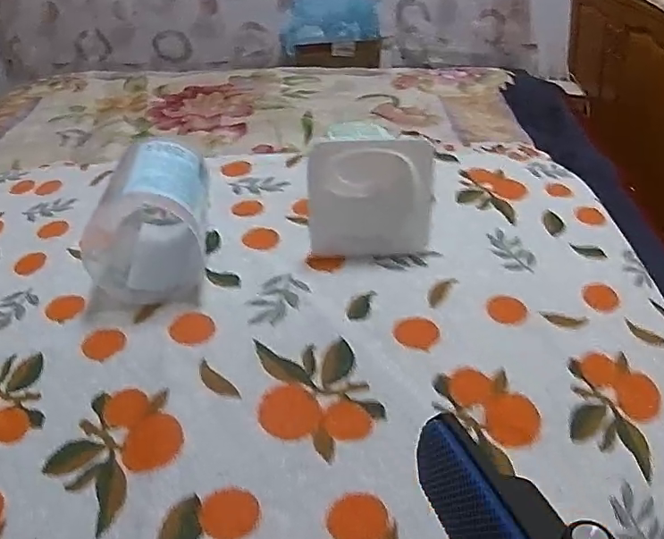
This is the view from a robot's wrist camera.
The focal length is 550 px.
Is the surface at x=344, y=329 at a shallower depth than the surface at x=116, y=474? Reply YES or NO.
=> NO
Find out if the surface at x=451, y=211 is farther than 50 cm from the camera
Reply YES or NO.
=> NO
Can you tell how far the surface at x=67, y=91 is from the camera?
=> 126.7 cm
Camera distance of the surface at x=187, y=436?
=> 19.7 cm
I want to know how far the surface at x=451, y=211 is from the surface at x=116, y=474.
=> 23.7 cm
Depth to the surface at x=301, y=395, please.
=> 21.6 cm
